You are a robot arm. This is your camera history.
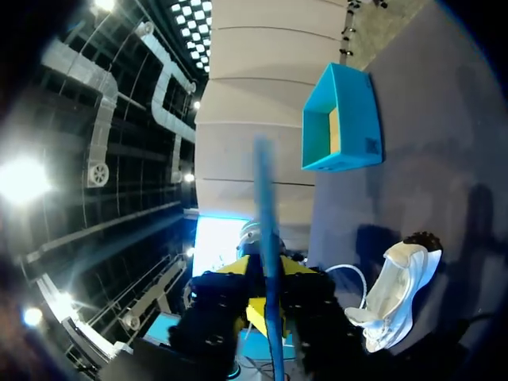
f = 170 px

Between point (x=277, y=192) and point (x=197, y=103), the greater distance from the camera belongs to point (x=197, y=103).
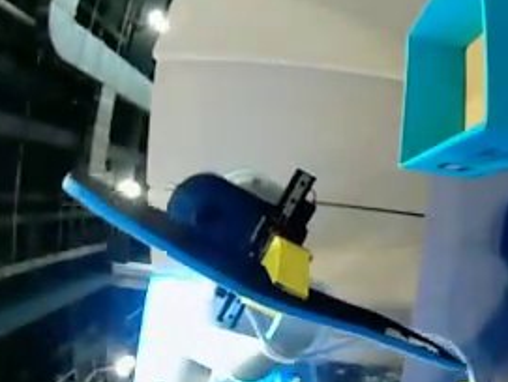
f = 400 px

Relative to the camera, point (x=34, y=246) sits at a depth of 16.0 feet.
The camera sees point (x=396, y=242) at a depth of 6.5 feet.
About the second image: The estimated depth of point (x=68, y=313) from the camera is 17.8 feet.
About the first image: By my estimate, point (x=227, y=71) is 5.7 feet from the camera.
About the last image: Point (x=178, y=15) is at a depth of 6.4 feet.
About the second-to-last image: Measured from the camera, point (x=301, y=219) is 7.0 feet away.
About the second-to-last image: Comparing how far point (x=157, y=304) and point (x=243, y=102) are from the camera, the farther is point (x=157, y=304).
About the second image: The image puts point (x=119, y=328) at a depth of 20.0 feet.
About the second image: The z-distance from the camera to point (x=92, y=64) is 17.1 feet.
